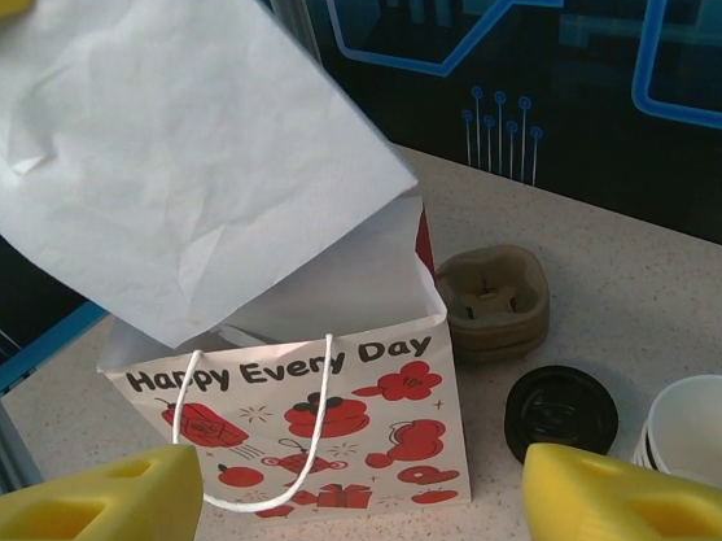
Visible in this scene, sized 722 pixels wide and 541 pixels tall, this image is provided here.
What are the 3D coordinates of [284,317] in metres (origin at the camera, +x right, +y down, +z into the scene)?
(-0.066, 0.040, 0.434)

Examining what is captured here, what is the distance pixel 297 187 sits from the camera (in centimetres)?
24.9

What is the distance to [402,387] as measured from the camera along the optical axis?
31.9 cm

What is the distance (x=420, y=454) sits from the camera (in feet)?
1.259

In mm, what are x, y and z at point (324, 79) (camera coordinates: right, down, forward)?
(-15, -81, 217)

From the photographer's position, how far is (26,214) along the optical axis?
0.250 metres

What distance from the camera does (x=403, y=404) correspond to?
0.332 meters

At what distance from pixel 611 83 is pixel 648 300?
9.65 inches

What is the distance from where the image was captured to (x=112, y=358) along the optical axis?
0.308 meters

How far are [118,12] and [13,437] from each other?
24.66 inches

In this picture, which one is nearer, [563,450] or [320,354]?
[563,450]

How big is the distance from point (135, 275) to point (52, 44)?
122mm

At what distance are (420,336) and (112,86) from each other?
7.63 inches

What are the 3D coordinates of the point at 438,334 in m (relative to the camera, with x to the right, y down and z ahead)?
(0.043, 0.036, 0.284)

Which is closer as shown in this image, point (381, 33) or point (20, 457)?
point (20, 457)

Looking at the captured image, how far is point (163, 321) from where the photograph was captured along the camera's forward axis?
0.304 metres

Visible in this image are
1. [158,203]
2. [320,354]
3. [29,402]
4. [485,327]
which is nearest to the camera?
[158,203]

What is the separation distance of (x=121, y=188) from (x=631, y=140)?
56.7cm

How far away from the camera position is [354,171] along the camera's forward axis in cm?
24.5

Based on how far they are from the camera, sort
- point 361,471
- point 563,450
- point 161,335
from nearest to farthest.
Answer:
point 563,450 < point 161,335 < point 361,471

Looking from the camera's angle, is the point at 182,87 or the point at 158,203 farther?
the point at 158,203

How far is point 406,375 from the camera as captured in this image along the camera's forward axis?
310mm

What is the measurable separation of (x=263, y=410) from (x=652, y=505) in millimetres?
279
